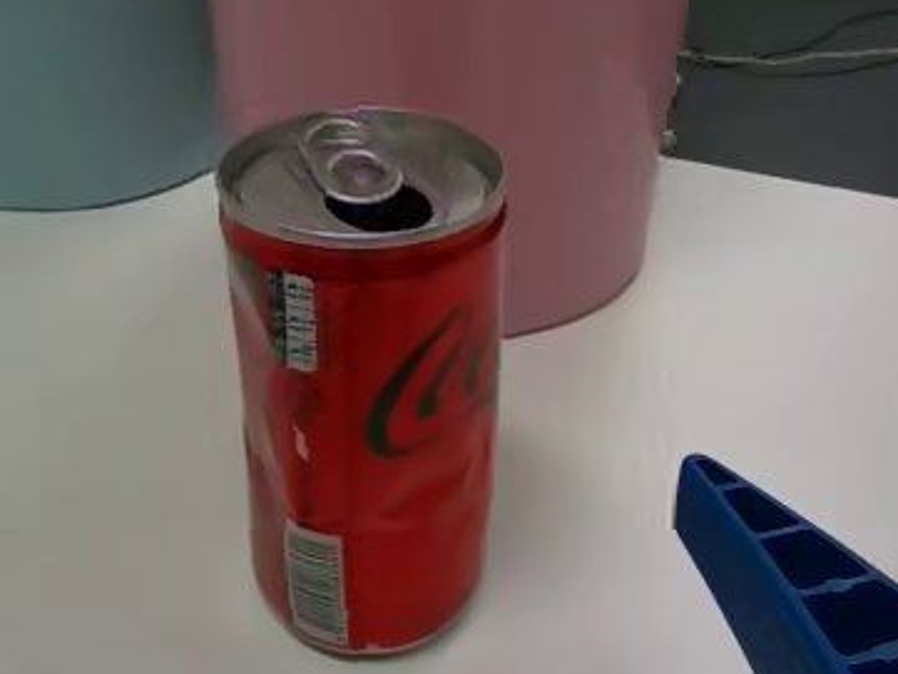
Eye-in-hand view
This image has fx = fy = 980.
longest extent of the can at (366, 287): 4.3 inches
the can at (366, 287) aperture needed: 1.9 inches
